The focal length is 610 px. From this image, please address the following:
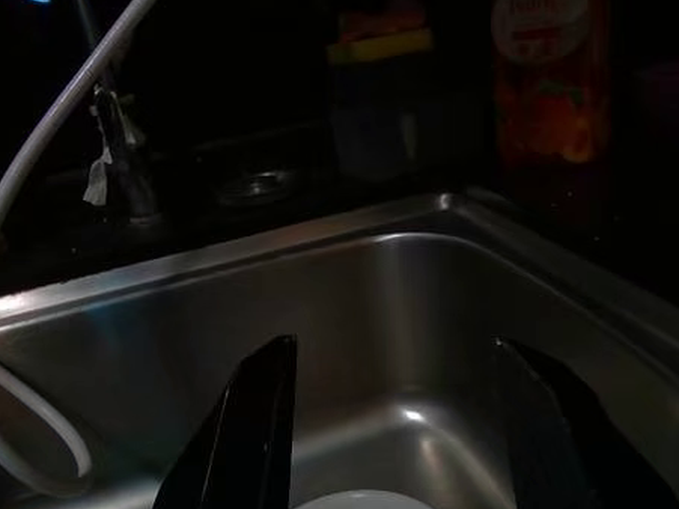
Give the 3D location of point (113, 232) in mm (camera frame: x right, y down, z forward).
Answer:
(-188, -18, 514)

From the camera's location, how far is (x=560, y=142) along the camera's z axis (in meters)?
0.469

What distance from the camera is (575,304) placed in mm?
337

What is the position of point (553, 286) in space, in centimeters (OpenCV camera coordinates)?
(12.5, 1.9, 35.9)

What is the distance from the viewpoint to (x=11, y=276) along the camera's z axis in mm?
473

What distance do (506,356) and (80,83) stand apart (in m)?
0.351

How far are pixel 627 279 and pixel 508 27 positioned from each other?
0.233m

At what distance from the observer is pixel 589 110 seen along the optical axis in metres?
0.455

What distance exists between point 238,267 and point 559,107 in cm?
27.2

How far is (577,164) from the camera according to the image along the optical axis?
0.472 meters

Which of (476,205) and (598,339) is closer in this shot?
(598,339)

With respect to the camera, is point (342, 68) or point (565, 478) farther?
point (342, 68)

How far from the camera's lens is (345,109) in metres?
0.525

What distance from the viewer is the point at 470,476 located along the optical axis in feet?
1.504

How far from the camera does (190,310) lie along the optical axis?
48.0 centimetres

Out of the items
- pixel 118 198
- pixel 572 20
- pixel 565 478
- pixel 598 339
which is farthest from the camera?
pixel 118 198

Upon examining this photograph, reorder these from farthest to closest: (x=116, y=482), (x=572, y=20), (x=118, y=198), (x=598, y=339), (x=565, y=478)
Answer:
(x=118, y=198)
(x=116, y=482)
(x=572, y=20)
(x=598, y=339)
(x=565, y=478)

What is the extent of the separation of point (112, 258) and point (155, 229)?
0.043m

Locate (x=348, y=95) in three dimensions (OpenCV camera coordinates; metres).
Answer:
(0.007, -0.133, 0.517)

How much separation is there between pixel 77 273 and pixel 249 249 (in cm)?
13.2

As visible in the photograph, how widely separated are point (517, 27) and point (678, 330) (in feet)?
0.887

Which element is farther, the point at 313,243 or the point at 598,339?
the point at 313,243

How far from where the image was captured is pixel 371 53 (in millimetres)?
494
